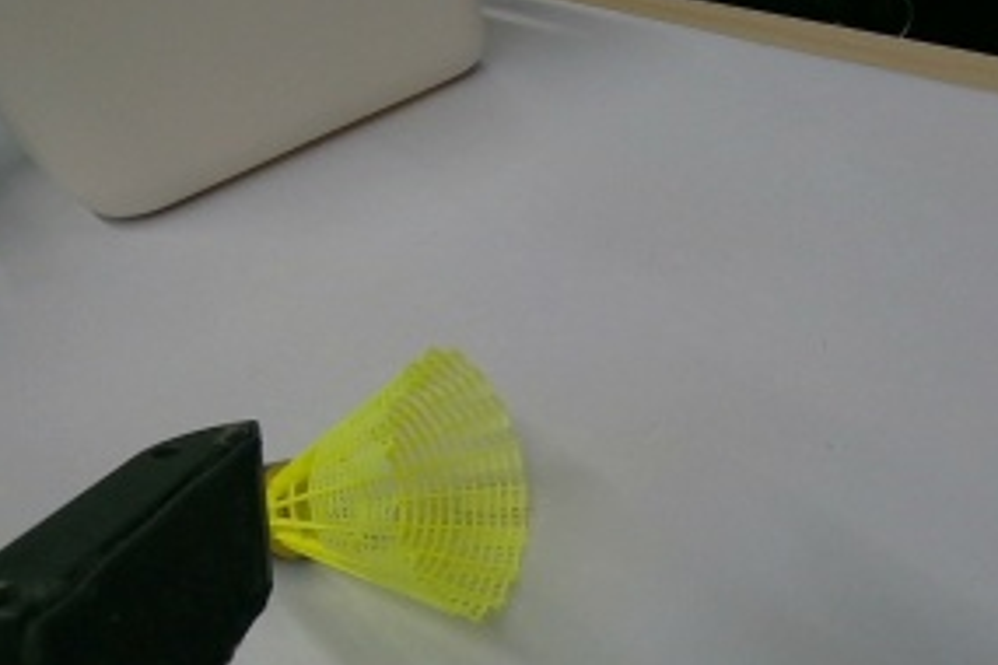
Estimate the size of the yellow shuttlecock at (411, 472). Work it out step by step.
Real size: about 5.9 cm
Opposite edges: (375, 578), (454, 350)
Apparent size = sqrt((454 - 375)^2 + (578 - 350)^2) = 241 px
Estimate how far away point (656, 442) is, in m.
0.23
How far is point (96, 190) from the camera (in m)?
0.35
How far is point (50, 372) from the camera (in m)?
0.29
